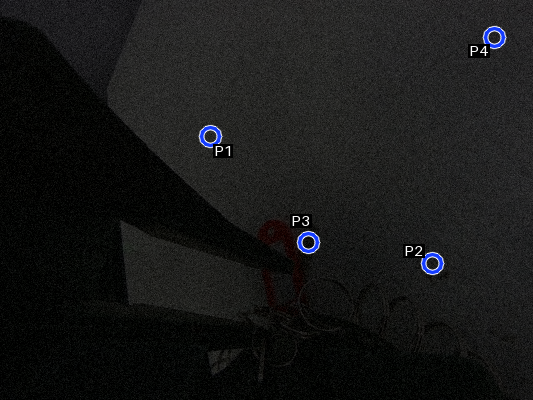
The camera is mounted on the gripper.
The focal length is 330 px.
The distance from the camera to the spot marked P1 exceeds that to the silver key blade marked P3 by 8.5cm.
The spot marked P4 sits 10.3cm from the camera.
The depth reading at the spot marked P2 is 10.9cm.
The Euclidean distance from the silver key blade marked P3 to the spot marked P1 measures 12.2cm.
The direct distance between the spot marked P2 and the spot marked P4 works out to 7.6cm.
